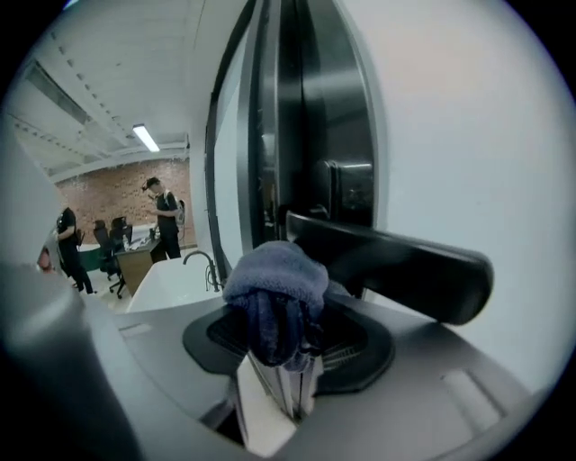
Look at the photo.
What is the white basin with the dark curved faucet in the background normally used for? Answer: It is normally used for holding water for washing or bathing.
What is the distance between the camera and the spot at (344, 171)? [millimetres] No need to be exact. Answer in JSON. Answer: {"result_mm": 106}
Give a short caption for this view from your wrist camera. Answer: Gripper holding a cloth indoors
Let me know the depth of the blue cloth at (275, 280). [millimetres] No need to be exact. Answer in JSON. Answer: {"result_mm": 75}
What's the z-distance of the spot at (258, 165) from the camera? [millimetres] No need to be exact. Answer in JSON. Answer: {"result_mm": 157}
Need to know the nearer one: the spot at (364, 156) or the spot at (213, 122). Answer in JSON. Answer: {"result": "spot at (364, 156)"}
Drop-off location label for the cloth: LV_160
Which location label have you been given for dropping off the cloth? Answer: The drop-off label for the cloth is LV_160.
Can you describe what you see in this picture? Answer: A gripper holds a bluish-grey cloth near a dark glossy panel and a white wall, with two people, office chairs, a desk and a brick wall in the background.
